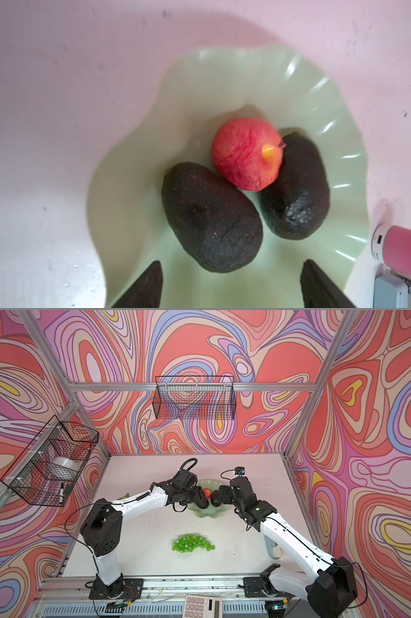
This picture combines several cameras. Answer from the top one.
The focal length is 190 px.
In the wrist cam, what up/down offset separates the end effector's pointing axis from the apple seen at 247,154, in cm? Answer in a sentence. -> From the hand camera's perspective, the apple seen at 247,154 is offset from the gripper centerline by 2.9 cm up.
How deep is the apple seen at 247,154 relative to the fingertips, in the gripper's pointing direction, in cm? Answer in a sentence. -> Along where the gripper points, the separation between its tips and the apple seen at 247,154 is 6.8 cm.
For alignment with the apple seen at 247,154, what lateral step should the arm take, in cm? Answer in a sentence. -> The sideways correction needed to align the end effector with the apple seen at 247,154 is 1.4 cm to the right.
